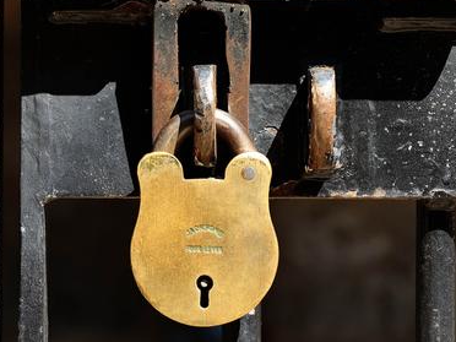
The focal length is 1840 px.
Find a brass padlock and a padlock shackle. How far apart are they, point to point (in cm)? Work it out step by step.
Brass padlock: pixel (205, 231), depth ≈ 87.1 cm
Padlock shackle: pixel (186, 130), depth ≈ 89.3 cm
Gap in the image plane ≈ 4.8 cm
Depth gap = 89.3 − 87.1 = 2.2 cm
Distance = √(gap in the image plane² + depth gap²) = √(4.8² + 2.2²) = 5.3 cm
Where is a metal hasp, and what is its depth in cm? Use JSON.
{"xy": [173, 49], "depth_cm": 89.9}
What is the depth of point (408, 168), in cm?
93.6
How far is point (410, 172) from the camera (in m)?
0.936
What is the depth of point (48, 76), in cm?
93.1
